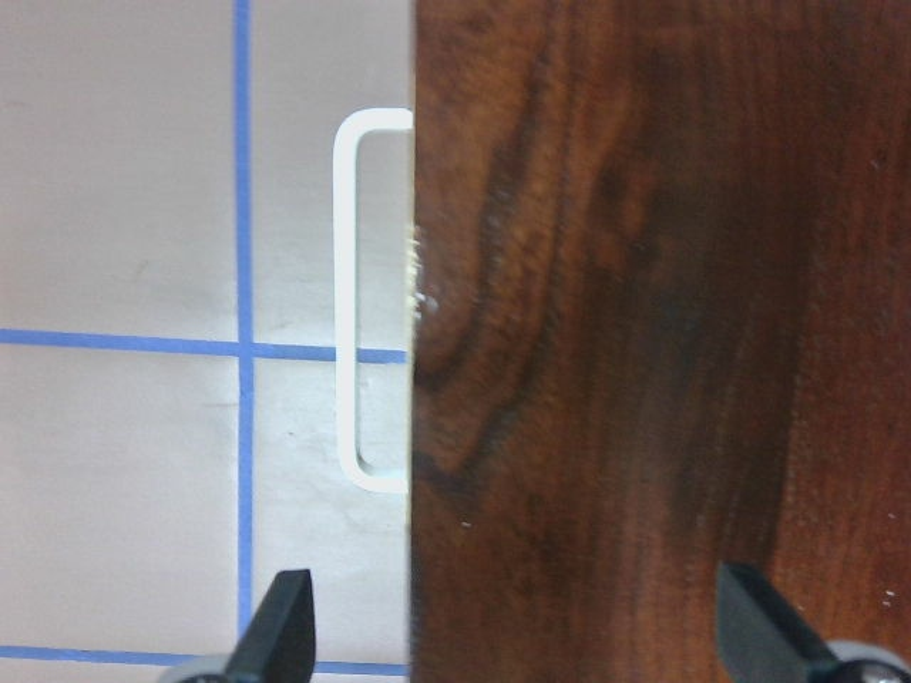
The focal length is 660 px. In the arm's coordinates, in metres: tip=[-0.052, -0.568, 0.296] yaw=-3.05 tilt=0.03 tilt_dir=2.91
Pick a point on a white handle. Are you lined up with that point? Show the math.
White handle: at (372, 477)
Spot straight below the gripper: (486, 466)
Gap right in the image ≈ -0.069 m
Gap up in the image ≈ -0.073 m
Image right, in the arm's axes = (cos(yaw), sin(yaw)) = (cos(-3.05), sin(-3.05)) = (-0.996, -0.091)
Image up, in the arm's axes = (-sin(yaw), cos(yaw)) = (0.091, -0.996)
Move = gap right * image right + gap up * image up = -0.069 * (-0.996, -0.091) + (-0.073) * (0.091, -0.996) = (0.062, 0.079) m
Goal = tip + move = (-0.052, -0.568) + (0.062, 0.079) = (0.010, -0.489) m
Length of the move = sqrt(0.062^2 + 0.079^2) = 0.100 m
Lined up (within 0.02 m)? 0.100 >= 0.02, so no
